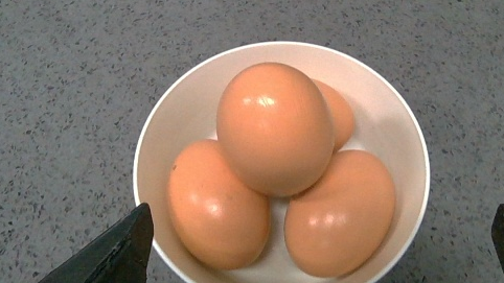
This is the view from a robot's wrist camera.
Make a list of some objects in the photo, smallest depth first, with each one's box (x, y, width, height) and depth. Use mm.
brown egg: [216, 63, 119, 133]; 137 mm
brown egg: [284, 150, 111, 127]; 153 mm
brown egg: [167, 140, 104, 129]; 157 mm
brown egg: [314, 79, 40, 72]; 185 mm

